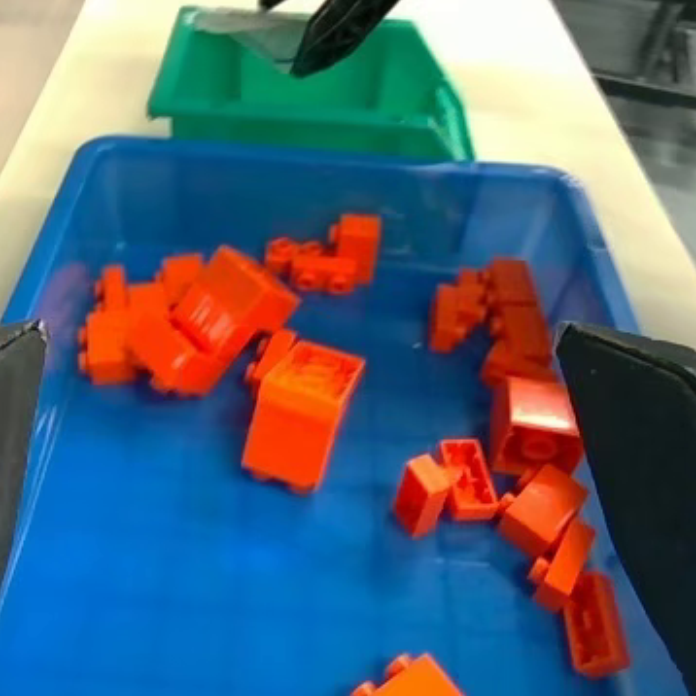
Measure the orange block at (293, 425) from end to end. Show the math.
True size ≈ 5.6 cm
Edges: (274, 479), (322, 347)
Apparent size = √((322 − 274)² + (479 − 347)²) = 140 px
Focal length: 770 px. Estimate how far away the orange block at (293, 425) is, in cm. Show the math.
Distance from the camera = focal length × true size / apparent size = 770 × 5.6 / 140 = 30.8 cm
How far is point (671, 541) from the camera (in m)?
0.075
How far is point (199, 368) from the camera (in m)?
0.307
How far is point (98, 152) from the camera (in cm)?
34.8
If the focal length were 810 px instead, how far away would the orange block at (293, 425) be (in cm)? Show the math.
Distance from the camera = focal length × true size / apparent size = 810 × 5.6 / 140 = 32.4 cm
